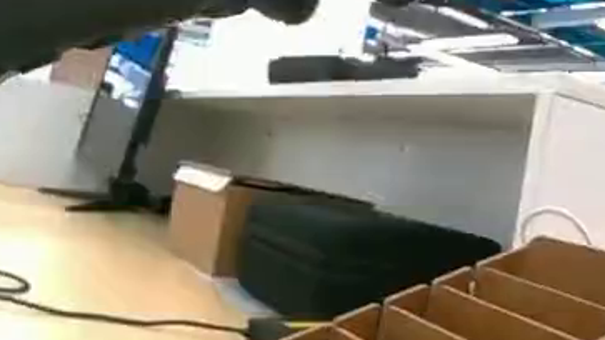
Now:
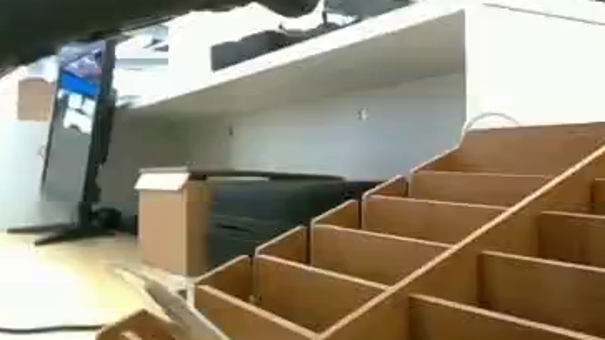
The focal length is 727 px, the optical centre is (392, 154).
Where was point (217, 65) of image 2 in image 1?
[274, 79]
